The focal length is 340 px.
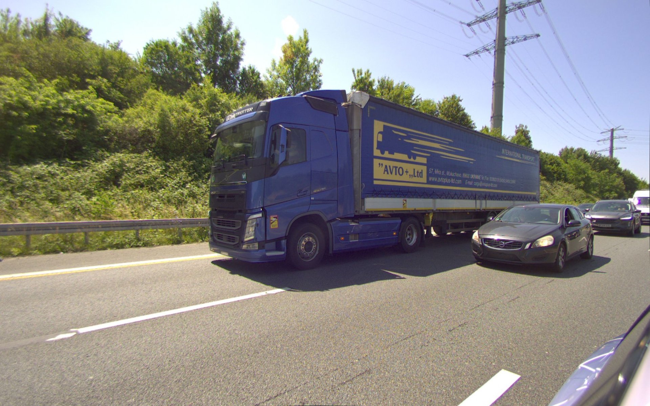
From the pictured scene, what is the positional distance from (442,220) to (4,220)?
570 inches

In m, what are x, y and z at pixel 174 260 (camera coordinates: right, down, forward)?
(-3.48, 1.40, 8.01)

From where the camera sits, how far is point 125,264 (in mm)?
7515

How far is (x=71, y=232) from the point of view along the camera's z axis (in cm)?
985

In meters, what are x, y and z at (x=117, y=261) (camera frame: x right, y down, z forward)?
(-4.71, 1.39, 7.78)

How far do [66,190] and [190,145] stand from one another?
6.03 meters

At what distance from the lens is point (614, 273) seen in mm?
6993

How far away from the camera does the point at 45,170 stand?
39.7ft

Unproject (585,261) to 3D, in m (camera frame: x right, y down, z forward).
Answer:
(6.59, 1.50, 8.35)

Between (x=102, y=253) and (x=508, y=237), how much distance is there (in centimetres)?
1022

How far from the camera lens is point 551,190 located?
55.1 m

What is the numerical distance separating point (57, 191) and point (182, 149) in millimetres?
6698

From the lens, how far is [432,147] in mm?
10281

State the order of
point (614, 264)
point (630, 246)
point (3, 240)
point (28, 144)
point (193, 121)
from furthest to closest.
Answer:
point (193, 121)
point (28, 144)
point (630, 246)
point (3, 240)
point (614, 264)

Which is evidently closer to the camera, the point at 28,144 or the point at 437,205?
the point at 437,205

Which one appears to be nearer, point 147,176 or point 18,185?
point 18,185

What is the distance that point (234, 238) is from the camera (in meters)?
7.43

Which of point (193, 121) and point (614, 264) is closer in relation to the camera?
point (614, 264)

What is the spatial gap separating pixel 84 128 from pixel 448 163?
15.6 metres

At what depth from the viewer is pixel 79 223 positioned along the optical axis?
31.9 ft

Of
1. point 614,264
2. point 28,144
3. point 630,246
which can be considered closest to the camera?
point 614,264

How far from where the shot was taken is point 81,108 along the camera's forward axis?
49.6 ft

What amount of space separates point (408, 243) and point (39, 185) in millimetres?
12636
